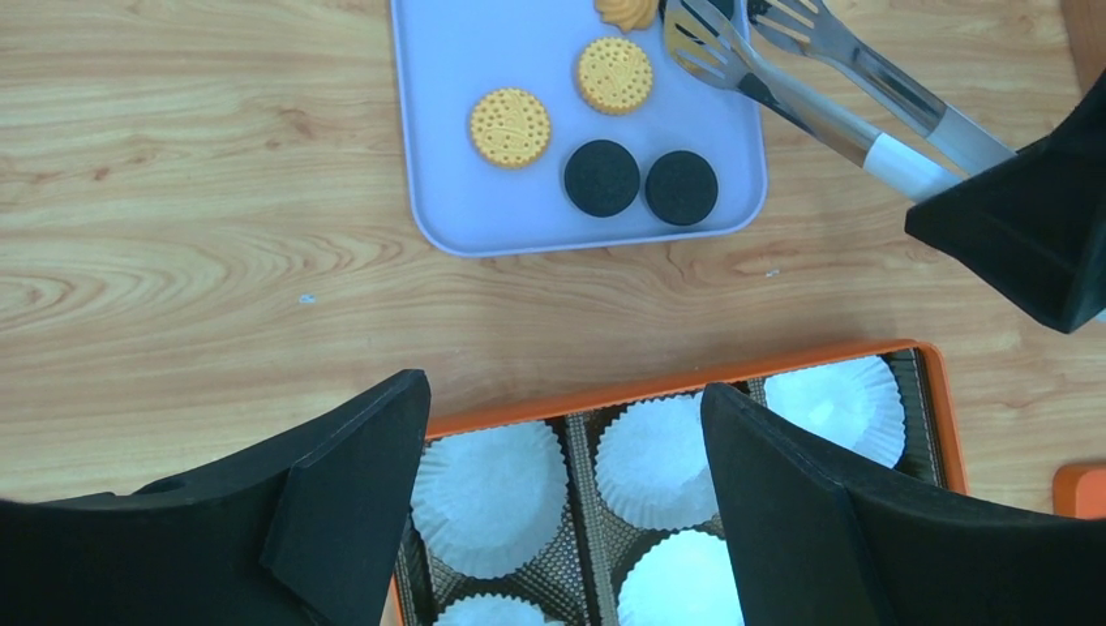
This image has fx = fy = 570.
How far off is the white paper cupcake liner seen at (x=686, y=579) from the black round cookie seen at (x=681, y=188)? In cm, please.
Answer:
23.6
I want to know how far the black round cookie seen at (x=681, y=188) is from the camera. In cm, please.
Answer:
34.6
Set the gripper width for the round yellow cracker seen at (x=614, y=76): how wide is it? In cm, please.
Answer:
4.9
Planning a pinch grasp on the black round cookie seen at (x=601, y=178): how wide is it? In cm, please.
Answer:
4.5
